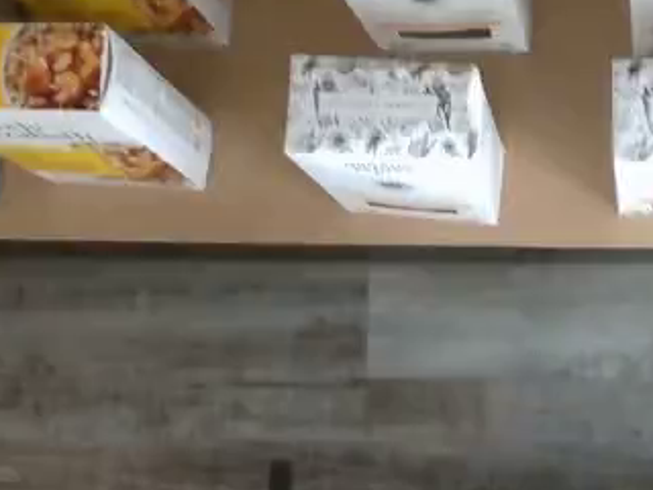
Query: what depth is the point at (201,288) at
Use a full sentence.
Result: The distance between the lens and the point at (201,288) is 106.9 centimeters.
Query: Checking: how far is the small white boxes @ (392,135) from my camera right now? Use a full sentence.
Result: The small white boxes @ (392,135) is at a depth of 78.3 centimeters.
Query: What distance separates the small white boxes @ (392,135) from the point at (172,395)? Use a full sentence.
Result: The actual distance between the small white boxes @ (392,135) and the point at (172,395) is close to 38.0 centimeters.
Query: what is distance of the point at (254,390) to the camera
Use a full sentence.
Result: The estimated depth of the point at (254,390) from the camera is 104.1 centimeters.
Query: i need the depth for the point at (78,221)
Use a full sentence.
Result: The point at (78,221) sits 103.0 centimeters from the camera.
